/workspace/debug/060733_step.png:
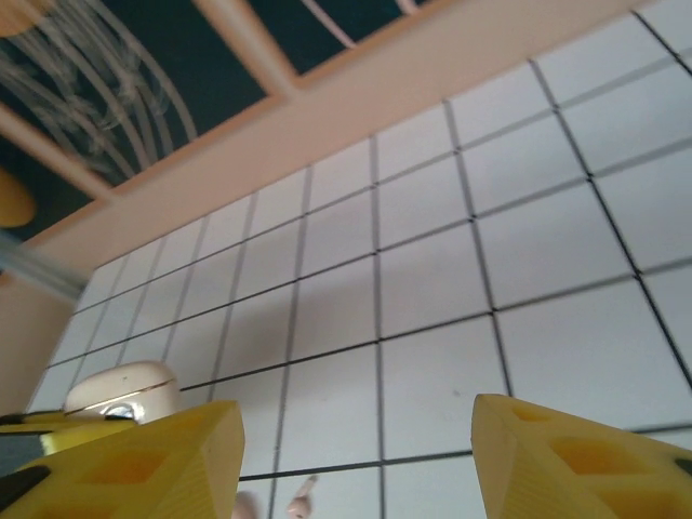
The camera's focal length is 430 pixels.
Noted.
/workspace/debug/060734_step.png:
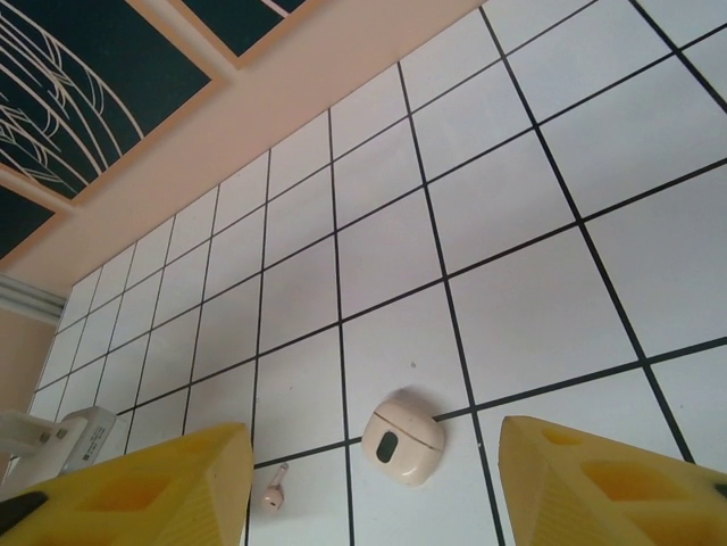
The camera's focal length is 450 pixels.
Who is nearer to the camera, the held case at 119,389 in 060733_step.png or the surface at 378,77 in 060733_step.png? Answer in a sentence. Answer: Of the held case at 119,389 in 060733_step.png and the surface at 378,77 in 060733_step.png, the shallower in depth is the held case at 119,389 in 060733_step.png.
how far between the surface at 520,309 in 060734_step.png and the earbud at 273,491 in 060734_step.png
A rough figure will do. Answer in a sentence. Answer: The real-world distance between the surface at 520,309 in 060734_step.png and the earbud at 273,491 in 060734_step.png is approximately 227 mm.
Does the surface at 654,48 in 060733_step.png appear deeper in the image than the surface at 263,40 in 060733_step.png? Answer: No
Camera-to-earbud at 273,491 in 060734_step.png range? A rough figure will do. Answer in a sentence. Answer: The depth of the earbud at 273,491 in 060734_step.png is 339 mm.
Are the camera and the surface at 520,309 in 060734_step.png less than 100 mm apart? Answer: No
